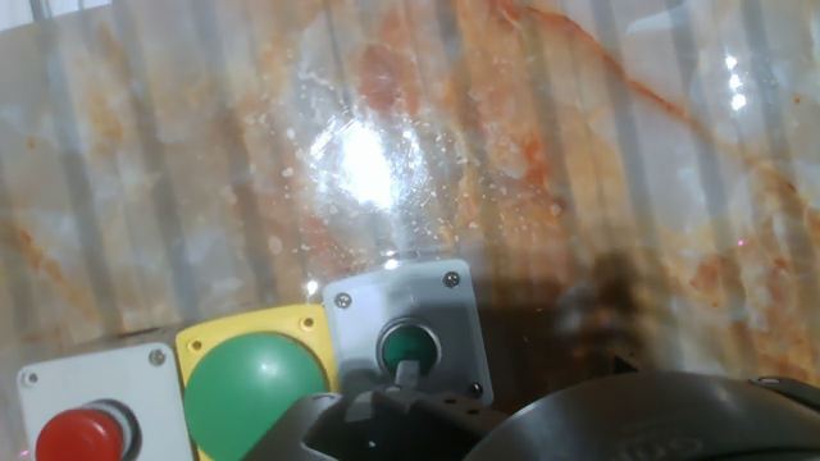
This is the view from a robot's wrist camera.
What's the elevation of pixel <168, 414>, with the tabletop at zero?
0.069m
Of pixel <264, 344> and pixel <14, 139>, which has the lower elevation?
Pixel <14, 139>
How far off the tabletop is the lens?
0.341m
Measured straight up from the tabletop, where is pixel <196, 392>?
0.086m
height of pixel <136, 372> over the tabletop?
0.069m
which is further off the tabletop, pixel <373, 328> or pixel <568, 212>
Pixel <373, 328>
